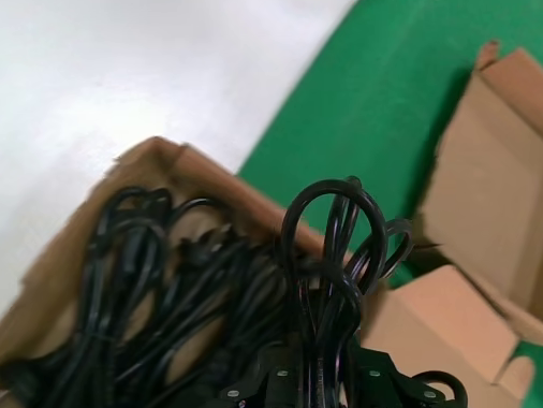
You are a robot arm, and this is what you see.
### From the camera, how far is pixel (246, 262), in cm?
roughly 30.9 cm

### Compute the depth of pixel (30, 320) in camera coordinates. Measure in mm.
roughly 262 mm

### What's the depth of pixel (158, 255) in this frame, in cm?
roughly 28.3 cm

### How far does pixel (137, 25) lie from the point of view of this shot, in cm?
roughly 33.8 cm

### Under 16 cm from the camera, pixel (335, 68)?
no

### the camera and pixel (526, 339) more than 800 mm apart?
no

